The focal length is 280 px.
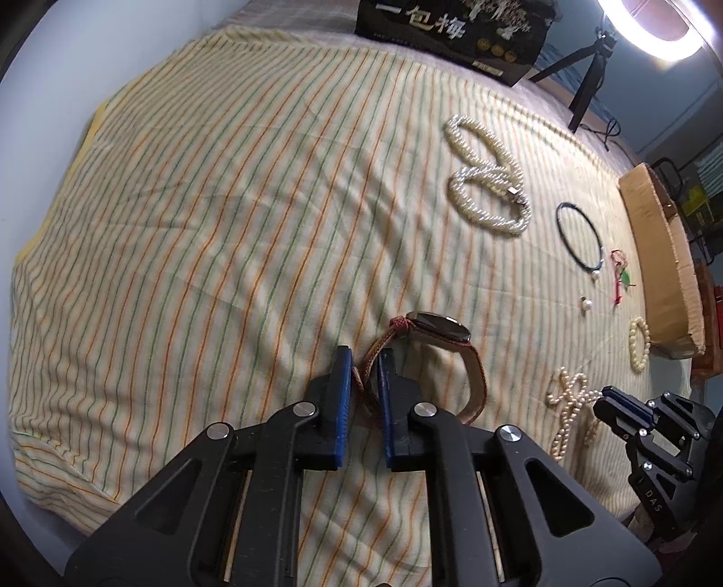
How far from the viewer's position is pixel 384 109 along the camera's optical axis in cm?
18.4

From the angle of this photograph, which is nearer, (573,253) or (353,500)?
(353,500)

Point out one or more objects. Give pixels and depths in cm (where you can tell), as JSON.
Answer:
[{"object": "cardboard box", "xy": [664, 267]}, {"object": "striped cloth", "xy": [226, 226], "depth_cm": 13.3}, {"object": "brown watch", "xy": [429, 348]}]

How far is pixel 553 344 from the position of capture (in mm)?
155

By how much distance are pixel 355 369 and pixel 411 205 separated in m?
0.10

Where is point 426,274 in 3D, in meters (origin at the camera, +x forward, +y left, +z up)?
(0.149, -0.035, 0.006)

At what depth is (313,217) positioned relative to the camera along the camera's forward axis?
5.68 inches

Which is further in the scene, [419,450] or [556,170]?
[556,170]

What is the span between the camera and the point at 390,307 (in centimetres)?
13.9

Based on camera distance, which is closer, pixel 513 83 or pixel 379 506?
pixel 379 506

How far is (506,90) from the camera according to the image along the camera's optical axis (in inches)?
10.47

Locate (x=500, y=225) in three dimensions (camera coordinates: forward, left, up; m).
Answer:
(0.168, -0.093, 0.040)

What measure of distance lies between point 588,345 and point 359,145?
226 mm

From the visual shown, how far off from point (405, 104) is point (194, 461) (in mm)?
254

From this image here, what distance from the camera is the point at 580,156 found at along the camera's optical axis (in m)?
0.25

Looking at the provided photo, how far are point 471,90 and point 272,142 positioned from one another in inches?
8.82

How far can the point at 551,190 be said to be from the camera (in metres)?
0.20

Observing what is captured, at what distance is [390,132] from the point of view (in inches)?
6.94
